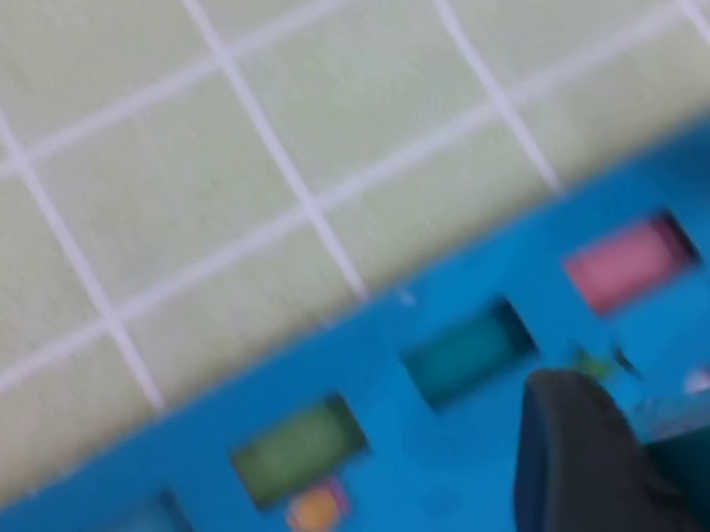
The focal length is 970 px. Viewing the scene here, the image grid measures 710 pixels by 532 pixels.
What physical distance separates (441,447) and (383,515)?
1.8cm

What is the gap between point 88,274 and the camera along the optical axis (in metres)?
0.218

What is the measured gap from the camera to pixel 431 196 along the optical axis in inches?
8.70

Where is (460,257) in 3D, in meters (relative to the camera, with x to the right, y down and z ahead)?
(0.023, -0.002, 0.215)

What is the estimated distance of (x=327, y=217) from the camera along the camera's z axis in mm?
222

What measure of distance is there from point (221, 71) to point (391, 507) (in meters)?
0.106

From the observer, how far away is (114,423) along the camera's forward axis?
21.1 centimetres

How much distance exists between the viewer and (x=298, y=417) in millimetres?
209

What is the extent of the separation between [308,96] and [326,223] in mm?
31

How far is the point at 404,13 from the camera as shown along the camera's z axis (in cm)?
23.1

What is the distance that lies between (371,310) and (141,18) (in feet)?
0.293

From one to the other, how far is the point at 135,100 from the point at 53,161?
0.023 m

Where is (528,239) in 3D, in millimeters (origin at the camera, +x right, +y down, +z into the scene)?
(38, -6, 215)

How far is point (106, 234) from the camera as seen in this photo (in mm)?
220

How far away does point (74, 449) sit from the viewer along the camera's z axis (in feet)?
0.688

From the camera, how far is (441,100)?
226 millimetres

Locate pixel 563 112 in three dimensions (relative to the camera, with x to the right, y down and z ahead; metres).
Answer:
(0.048, -0.035, 0.225)

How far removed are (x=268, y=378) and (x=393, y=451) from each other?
0.100 ft
